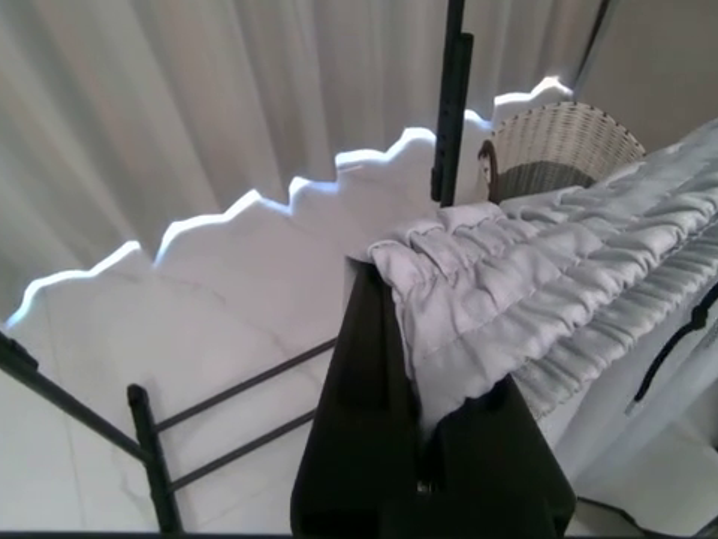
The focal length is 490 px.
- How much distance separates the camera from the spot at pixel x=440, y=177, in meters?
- 0.827 m
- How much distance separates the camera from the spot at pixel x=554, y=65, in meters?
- 1.751 m
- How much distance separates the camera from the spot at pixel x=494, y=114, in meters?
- 1.737 m
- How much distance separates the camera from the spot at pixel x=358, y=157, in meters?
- 1.612 m
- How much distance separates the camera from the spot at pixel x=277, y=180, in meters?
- 1.453 m
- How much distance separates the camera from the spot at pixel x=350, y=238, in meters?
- 1.433 m
